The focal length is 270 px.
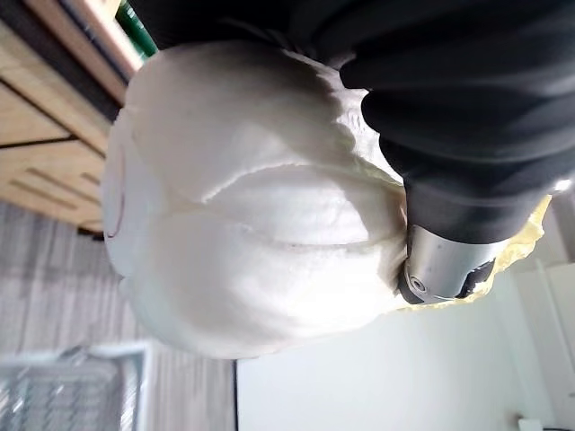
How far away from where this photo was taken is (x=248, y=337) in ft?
0.260

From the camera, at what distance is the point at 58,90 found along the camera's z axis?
33.6 centimetres

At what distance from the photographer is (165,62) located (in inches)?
3.00

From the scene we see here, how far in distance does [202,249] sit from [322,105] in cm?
5.5

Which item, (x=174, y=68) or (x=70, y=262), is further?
(x=70, y=262)

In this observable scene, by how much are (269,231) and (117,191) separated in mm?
50

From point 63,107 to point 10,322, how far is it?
684mm

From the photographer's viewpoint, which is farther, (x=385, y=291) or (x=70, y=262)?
(x=70, y=262)

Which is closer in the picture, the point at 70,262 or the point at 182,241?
the point at 182,241

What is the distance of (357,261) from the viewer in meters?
0.083

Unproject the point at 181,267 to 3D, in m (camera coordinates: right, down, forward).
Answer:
(-0.031, 0.012, 0.073)

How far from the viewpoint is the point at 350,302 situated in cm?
8.6

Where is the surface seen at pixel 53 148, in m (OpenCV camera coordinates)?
(-0.401, -0.125, 0.442)

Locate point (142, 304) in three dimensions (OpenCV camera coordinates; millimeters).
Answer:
(-46, 24, 80)

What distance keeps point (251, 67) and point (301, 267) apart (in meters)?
0.058

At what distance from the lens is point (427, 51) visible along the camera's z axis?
48 mm

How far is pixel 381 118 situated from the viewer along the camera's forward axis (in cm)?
6.2

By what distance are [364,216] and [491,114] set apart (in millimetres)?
41

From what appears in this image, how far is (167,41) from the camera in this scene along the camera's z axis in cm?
7.3

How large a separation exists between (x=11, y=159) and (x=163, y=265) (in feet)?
1.960

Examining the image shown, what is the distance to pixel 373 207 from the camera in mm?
83
